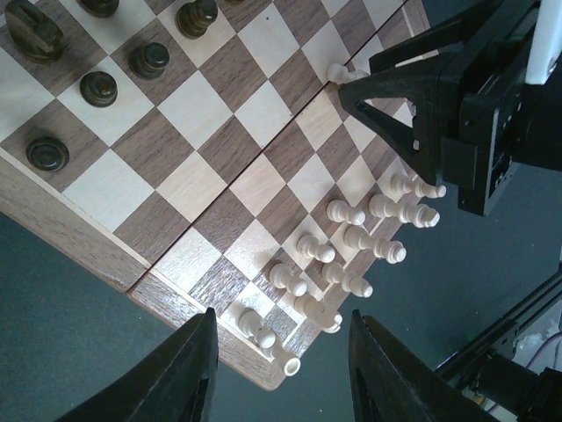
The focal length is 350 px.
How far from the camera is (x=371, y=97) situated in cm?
19.0

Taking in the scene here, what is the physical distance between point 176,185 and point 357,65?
149 millimetres

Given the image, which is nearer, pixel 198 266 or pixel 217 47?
pixel 217 47

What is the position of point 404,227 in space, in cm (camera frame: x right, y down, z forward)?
(12.1, 1.4, 34.2)

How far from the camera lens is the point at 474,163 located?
141mm

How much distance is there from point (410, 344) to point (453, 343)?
99 millimetres

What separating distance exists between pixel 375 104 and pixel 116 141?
18.1 cm

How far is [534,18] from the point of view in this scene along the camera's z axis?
5.68 inches

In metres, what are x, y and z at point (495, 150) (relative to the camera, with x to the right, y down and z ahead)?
(0.086, -0.025, 0.139)

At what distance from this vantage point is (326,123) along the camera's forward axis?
23.4 centimetres

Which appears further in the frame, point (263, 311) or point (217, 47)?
point (263, 311)

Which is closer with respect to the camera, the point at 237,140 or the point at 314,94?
the point at 237,140

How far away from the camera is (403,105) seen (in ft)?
0.892

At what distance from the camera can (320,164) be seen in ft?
0.782

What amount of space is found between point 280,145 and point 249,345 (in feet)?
0.449

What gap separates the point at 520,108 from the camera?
14.1 cm

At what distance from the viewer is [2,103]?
0.142m

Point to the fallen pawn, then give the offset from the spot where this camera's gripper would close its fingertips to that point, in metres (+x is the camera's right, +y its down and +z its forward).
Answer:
[344,74], offset (0.040, -0.124, 0.131)

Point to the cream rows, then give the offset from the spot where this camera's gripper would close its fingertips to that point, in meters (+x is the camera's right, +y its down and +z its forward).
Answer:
(356, 238), offset (0.055, -0.014, 0.162)
